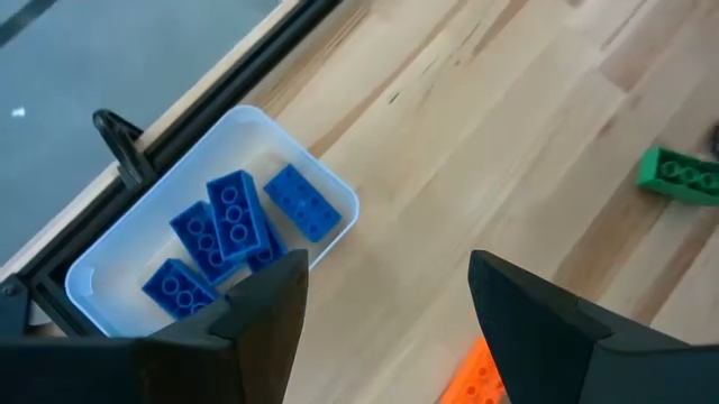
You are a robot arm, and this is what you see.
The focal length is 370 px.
Does the blue block @ (x=312, y=214) measure less than 6 centimeters from side to side? (yes/no) Yes
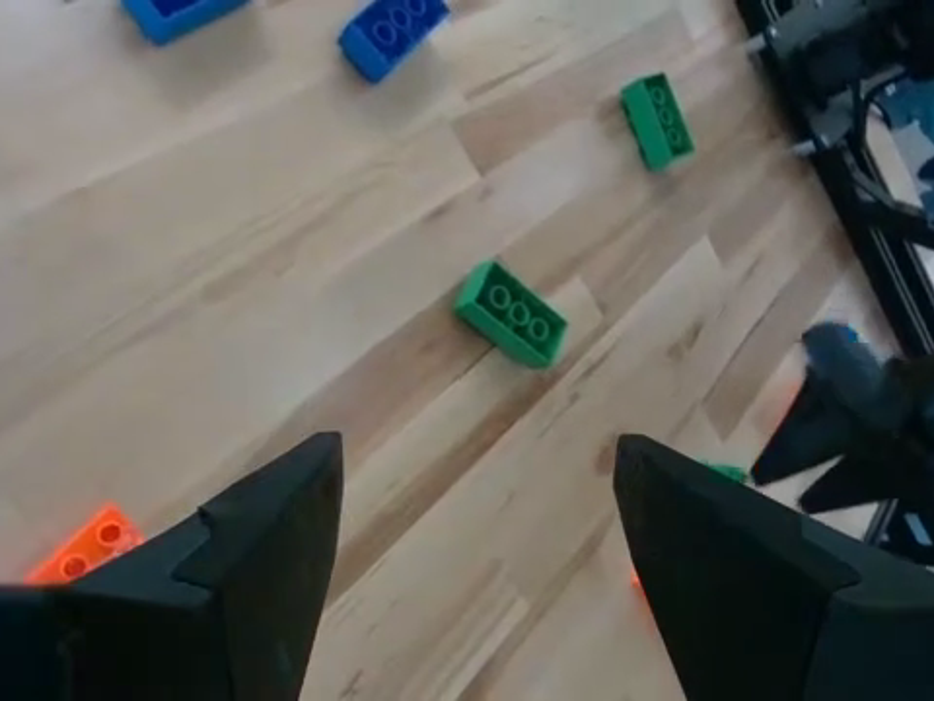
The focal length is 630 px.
Does the green block @ (x=502, y=310) measure less than 2 centimeters from side to side? (yes/no) No
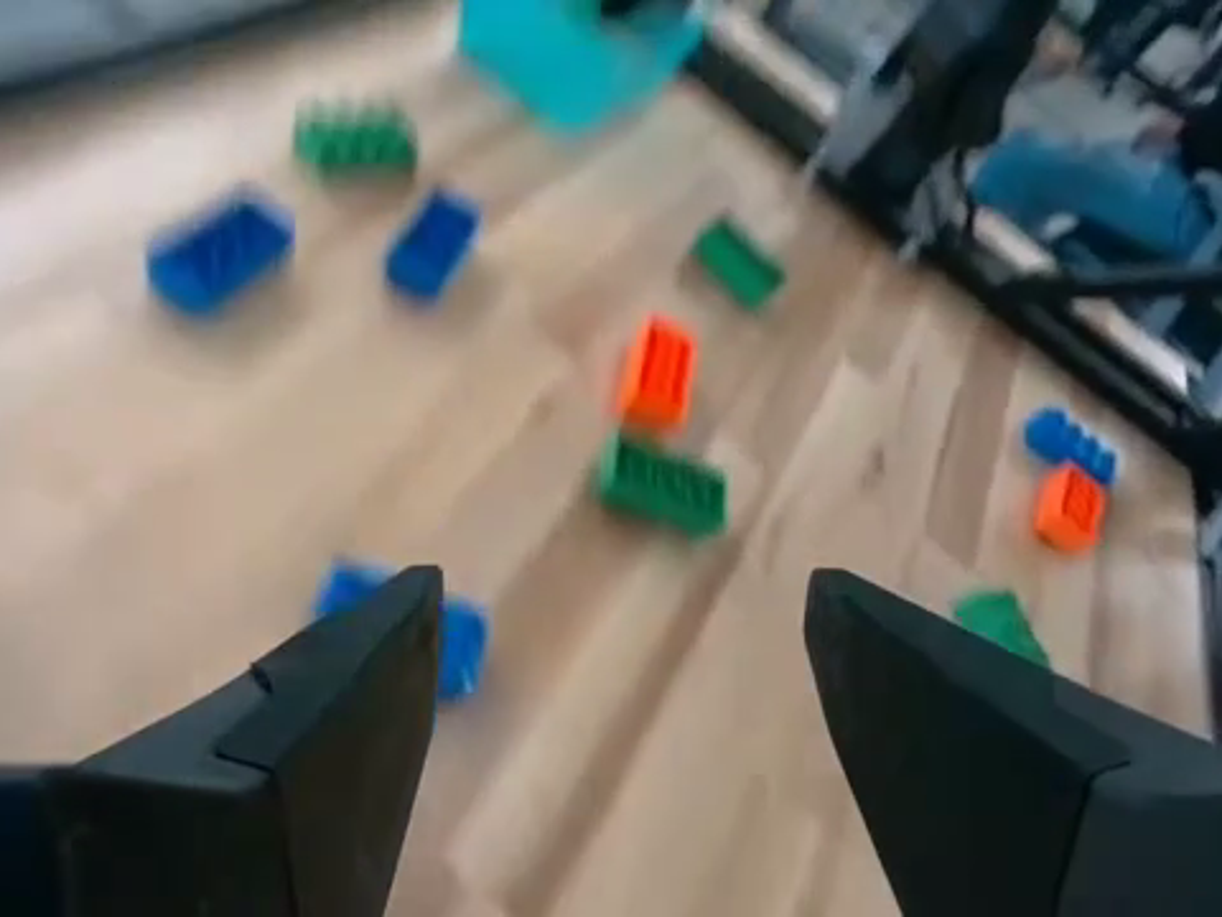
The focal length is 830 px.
Does the orange block @ (x=1073, y=497) measure less than 7 centimeters from side to side? (yes/no) Yes
